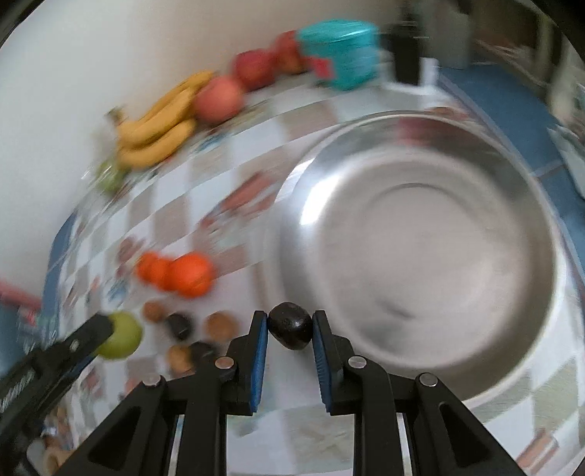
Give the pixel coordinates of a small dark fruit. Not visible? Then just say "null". column 289, row 332
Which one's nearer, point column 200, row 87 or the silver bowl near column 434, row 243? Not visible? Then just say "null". The silver bowl near column 434, row 243, by the look of it.
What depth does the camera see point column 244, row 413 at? 2.4 in or so.
